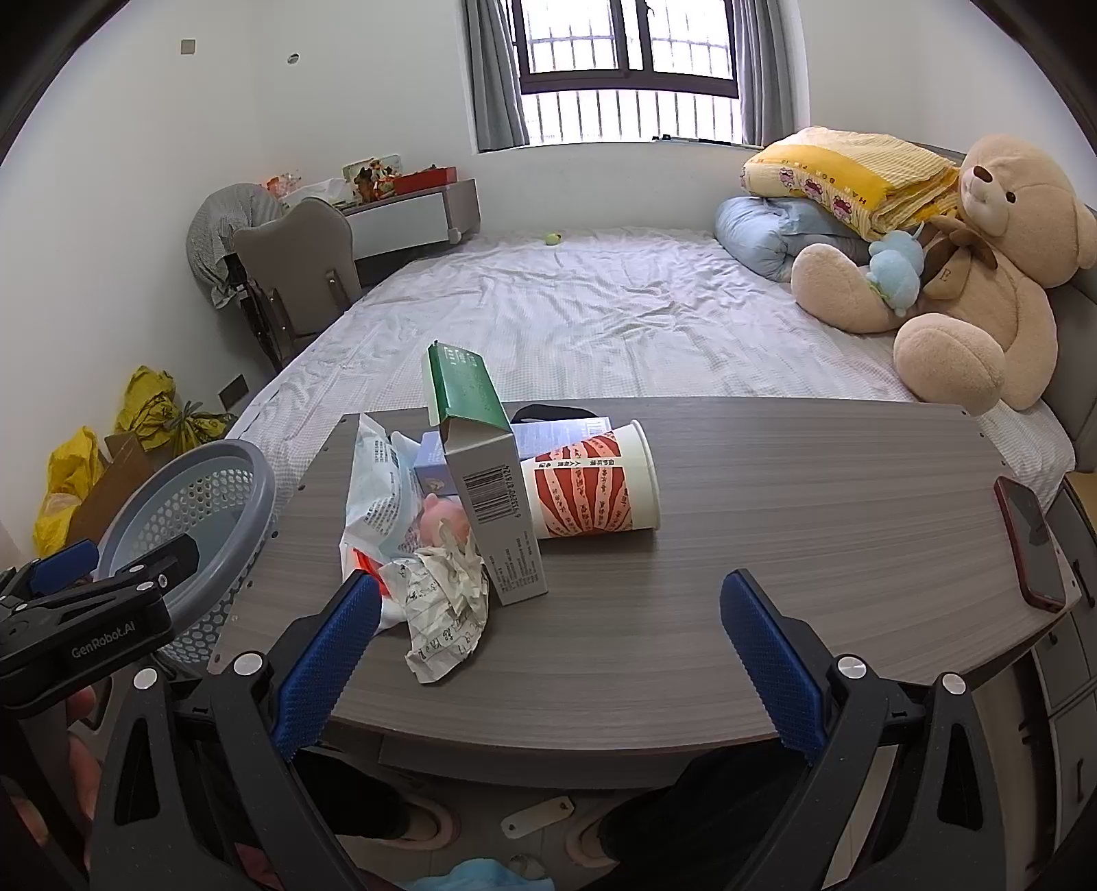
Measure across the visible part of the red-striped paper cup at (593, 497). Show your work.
Physical span ≈ 5.8 cm
Endpoints: (582, 441), (601, 533)
Span in pixels = √((601 − 582)² + (533 − 441)²) = 94 px
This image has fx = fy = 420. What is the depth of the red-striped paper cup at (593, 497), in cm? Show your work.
Depth = focal length × physical span ÷ span in pixels = 420 × 5.8 ÷ 94 = 25.9 cm
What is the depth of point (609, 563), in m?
0.268
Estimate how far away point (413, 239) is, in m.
1.276
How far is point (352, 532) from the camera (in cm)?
22.8
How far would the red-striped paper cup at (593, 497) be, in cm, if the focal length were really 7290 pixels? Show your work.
Depth = focal length × physical span ÷ span in pixels = 7290 × 5.8 ÷ 94 = 449.8 cm
